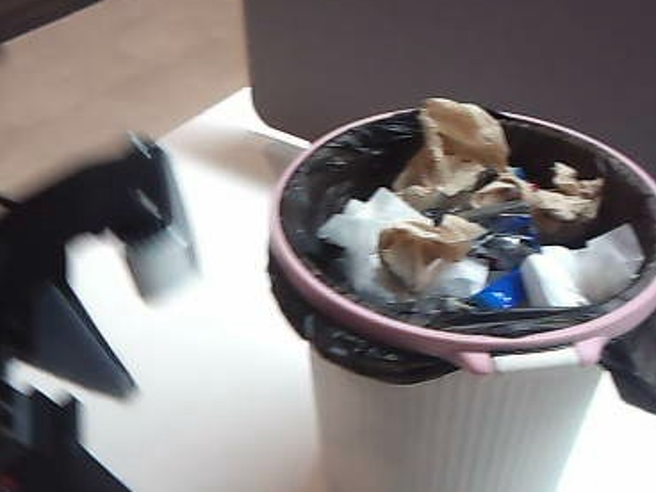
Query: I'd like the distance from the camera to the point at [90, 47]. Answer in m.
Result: About 3.201 metres from the camera.
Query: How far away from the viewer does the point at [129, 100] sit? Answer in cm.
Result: Maybe 284.6 centimetres.
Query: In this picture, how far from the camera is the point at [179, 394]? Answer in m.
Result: I'd say 0.735 metres.
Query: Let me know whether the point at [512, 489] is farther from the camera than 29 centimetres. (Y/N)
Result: Y
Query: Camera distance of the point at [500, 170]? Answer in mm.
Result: Looks like 586 millimetres.
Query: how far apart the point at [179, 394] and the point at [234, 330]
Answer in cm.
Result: roughly 9.7 centimetres
